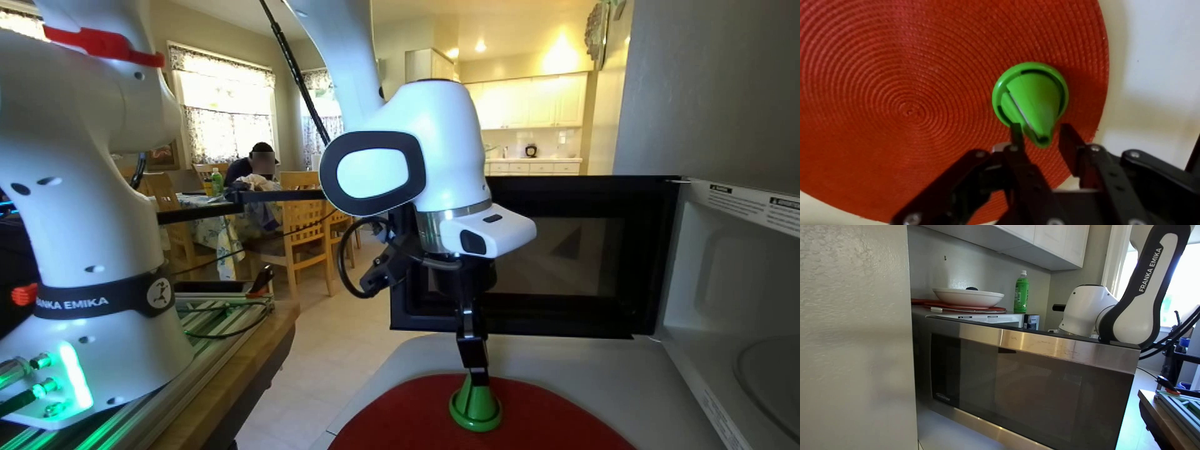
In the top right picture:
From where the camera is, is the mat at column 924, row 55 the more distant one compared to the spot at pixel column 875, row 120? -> No.
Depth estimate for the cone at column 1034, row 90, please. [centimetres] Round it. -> Roughly 19 centimetres.
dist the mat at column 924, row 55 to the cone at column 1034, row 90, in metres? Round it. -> Roughly 0.10 metres.
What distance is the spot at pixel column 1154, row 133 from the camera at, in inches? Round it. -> Roughly 10 inches.
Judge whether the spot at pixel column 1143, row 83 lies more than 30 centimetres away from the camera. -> No.
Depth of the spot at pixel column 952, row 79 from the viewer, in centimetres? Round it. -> Roughly 21 centimetres.
